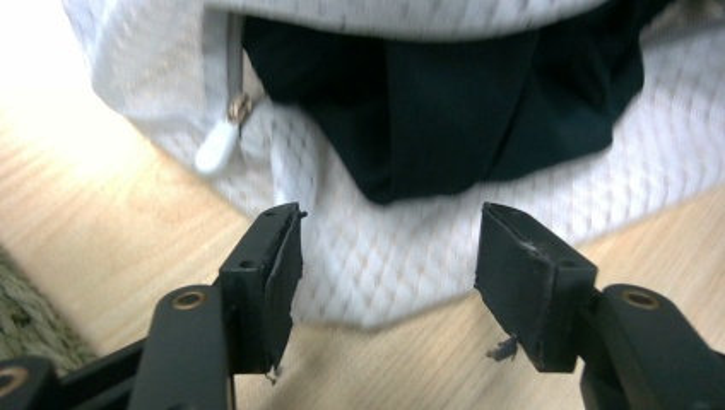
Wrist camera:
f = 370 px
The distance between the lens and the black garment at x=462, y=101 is 10.3 centimetres.
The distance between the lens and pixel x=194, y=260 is 12.0 centimetres.
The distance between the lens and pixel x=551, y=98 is 13.2 centimetres.
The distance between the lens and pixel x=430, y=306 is 11.2 centimetres.
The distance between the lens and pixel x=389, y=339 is 10.9 centimetres.
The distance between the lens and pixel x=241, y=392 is 10.3 centimetres.
